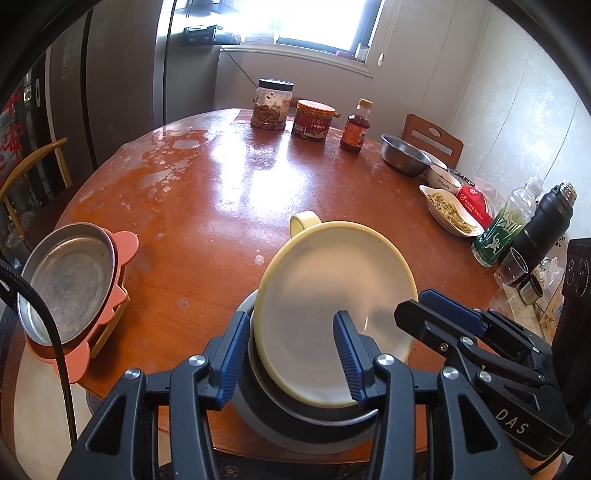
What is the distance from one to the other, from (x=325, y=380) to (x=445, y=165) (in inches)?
29.40

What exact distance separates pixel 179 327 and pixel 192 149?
36.8 cm

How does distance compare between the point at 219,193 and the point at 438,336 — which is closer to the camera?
the point at 438,336

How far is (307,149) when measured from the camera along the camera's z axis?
0.484 metres

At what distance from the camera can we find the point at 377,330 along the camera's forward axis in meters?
0.144

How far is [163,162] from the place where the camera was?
343mm

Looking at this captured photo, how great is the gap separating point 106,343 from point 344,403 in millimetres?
206

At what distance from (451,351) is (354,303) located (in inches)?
2.84

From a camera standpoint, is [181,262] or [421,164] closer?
[181,262]

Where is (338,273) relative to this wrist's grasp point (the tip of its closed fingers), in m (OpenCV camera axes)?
(0.028, -0.025, 0.010)

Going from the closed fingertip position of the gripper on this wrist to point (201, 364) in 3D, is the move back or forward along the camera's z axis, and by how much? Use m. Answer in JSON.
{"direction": "back", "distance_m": 0.058}

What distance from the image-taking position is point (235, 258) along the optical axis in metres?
0.242

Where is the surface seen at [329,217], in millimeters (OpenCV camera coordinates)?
(53, -59, 326)

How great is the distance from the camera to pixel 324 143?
1.781 ft

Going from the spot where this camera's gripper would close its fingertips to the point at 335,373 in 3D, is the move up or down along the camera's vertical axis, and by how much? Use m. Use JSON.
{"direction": "down", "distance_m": 0.040}

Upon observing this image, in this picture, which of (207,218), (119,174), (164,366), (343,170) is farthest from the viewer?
(343,170)

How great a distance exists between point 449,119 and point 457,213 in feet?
3.922

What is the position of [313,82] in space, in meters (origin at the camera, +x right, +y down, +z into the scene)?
(0.119, -1.026, 1.033)

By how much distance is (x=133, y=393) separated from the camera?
0.051 metres

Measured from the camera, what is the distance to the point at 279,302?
12.4 centimetres

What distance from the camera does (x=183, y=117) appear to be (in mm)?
855

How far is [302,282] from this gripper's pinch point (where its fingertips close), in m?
0.021

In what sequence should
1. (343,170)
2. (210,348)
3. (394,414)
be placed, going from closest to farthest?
1. (394,414)
2. (210,348)
3. (343,170)

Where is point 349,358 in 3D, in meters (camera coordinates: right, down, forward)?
(0.023, 0.040, 0.083)

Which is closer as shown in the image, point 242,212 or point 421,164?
point 242,212

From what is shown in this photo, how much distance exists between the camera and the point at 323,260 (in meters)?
0.137

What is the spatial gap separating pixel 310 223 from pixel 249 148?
1.240 feet
